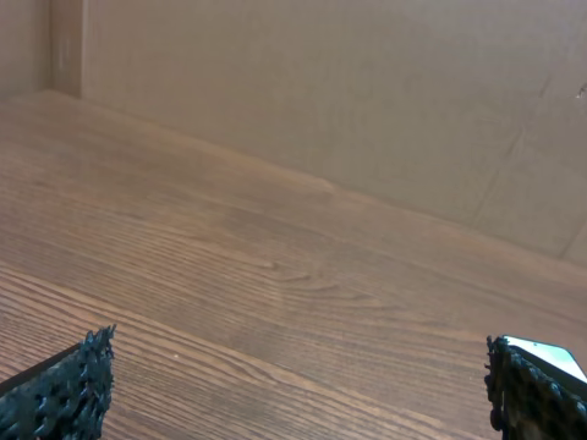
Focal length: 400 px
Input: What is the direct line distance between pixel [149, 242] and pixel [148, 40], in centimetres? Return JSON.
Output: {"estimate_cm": 36.5}
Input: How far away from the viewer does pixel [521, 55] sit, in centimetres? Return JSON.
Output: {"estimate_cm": 49.7}
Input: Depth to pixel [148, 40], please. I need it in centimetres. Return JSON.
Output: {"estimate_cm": 59.7}
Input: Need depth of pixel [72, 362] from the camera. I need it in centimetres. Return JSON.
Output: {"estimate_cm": 8.2}
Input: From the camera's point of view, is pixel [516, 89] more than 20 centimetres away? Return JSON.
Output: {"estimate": true}
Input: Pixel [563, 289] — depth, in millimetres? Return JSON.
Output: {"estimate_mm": 509}
